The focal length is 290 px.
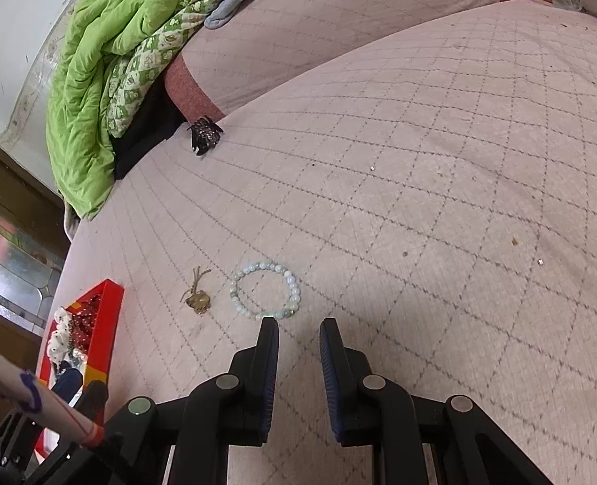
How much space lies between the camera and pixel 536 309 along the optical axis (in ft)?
0.360

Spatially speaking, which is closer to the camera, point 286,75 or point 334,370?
point 334,370

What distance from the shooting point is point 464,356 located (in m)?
0.120

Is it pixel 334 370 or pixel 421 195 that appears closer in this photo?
pixel 334 370

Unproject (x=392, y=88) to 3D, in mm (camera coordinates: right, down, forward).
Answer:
(103, -170, 275)

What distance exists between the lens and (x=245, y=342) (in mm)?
198

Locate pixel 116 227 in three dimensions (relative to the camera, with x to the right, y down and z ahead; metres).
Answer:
(-0.364, -0.033, 0.496)

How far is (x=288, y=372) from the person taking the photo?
0.550ft

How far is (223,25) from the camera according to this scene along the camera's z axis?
1.378 feet

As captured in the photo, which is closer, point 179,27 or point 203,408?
point 203,408

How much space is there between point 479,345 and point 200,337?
0.676 feet

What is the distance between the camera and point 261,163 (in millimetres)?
319

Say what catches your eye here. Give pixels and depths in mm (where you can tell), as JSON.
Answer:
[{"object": "red-rimmed tray", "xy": [106, 317], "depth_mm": 295}, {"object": "green quilt", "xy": [113, 64], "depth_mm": 509}, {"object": "small gold brooch", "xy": [198, 298], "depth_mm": 247}, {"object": "pale green bead bracelet", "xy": [265, 289]}]

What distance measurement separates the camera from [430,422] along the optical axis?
6.2 centimetres

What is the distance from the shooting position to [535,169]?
0.145 meters

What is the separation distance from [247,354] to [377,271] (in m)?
0.108

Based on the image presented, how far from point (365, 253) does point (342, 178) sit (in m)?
0.080

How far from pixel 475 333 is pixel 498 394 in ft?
0.116
